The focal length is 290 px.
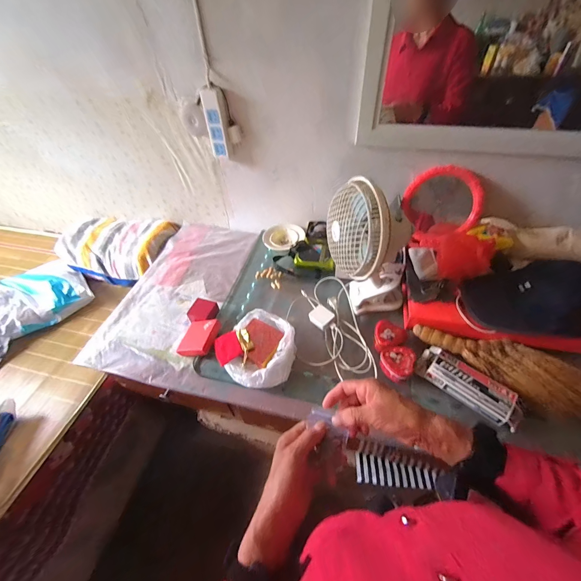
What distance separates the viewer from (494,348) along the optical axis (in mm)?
650

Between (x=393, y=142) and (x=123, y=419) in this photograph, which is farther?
(x=123, y=419)

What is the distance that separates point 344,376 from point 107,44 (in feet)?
3.37

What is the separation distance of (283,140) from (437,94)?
0.83m

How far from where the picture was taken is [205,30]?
670 millimetres

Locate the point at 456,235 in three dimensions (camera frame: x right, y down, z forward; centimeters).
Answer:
(39.9, -13.3, 69.7)

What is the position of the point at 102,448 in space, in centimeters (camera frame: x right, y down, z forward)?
(-56.8, 47.6, 87.6)

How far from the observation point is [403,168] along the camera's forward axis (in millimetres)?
769

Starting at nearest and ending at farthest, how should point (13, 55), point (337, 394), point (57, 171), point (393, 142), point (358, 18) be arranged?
point (337, 394) → point (358, 18) → point (393, 142) → point (13, 55) → point (57, 171)

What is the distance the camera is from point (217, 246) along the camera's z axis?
1011 millimetres

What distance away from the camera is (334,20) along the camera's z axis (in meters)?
0.60

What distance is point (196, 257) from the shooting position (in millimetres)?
974

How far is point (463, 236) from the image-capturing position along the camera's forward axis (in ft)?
2.26

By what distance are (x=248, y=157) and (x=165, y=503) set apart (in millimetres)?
1414

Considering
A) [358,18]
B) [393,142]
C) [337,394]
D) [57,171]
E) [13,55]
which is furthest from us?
[57,171]

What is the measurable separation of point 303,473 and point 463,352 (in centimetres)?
47.8

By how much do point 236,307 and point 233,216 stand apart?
1.278ft

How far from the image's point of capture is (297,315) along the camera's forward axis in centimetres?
79.5

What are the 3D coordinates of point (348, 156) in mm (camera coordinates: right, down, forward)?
(159, -369, 797)

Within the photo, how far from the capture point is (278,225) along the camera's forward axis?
99.3cm

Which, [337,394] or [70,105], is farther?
[70,105]

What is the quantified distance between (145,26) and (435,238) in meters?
0.91

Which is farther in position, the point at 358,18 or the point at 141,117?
the point at 141,117
